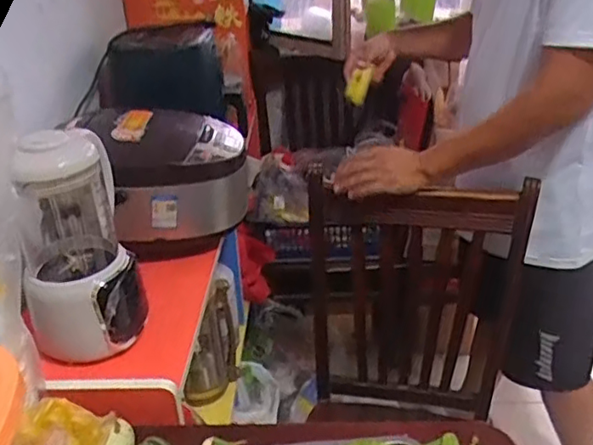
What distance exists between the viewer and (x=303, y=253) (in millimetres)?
1642

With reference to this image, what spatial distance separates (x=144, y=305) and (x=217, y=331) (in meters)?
0.356

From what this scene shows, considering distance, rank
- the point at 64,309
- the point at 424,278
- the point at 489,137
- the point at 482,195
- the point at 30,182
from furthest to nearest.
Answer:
the point at 424,278, the point at 482,195, the point at 489,137, the point at 64,309, the point at 30,182

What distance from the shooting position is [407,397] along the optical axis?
122.9 centimetres

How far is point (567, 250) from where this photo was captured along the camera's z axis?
3.428ft

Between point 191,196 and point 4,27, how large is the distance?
1.692ft

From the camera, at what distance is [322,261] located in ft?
5.253

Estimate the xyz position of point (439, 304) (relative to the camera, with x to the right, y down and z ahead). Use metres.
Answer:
(0.386, 0.221, 1.616)

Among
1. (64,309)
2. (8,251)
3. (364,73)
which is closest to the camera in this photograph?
(8,251)

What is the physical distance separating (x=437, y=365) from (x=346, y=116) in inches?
31.13

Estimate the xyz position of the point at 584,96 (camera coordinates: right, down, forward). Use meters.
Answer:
(0.420, -0.184, 0.875)

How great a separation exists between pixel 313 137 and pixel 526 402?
0.994 m

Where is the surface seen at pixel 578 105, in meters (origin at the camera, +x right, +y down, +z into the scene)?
(0.417, -0.173, 0.888)

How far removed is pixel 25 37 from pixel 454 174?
857 mm

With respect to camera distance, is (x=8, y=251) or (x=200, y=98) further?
(x=200, y=98)

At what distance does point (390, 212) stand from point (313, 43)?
895mm

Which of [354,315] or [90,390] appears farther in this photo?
[354,315]

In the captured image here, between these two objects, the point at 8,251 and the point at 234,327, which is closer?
the point at 8,251

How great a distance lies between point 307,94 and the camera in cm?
183.0

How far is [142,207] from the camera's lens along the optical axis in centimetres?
101.6

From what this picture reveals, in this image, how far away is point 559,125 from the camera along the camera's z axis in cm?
91.2

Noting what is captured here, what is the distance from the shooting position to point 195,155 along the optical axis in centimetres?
102.5

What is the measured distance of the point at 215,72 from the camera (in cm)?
141.4
